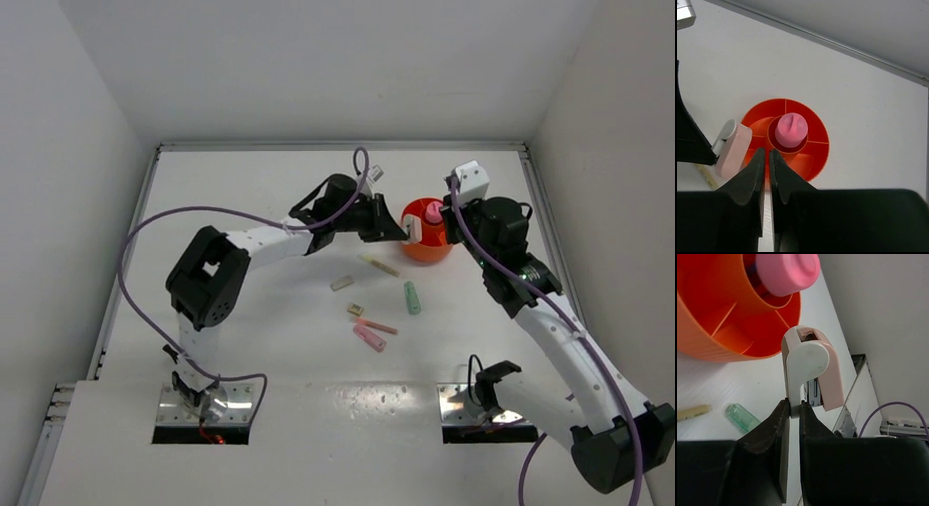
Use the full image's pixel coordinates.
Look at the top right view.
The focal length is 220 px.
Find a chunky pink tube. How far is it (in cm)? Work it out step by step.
Location: (790, 128)
Edges: (781, 145), (800, 115)
Size in pixels = sqrt((800 - 781)**2 + (145 - 115)**2) = 36 px
True size ~ 5.1 cm
Depth = focal length * true size / size in pixels = 220 * 5.1 / 36 = 31.2 cm
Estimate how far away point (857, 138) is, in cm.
47.6
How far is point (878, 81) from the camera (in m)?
0.556
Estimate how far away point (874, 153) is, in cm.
46.8
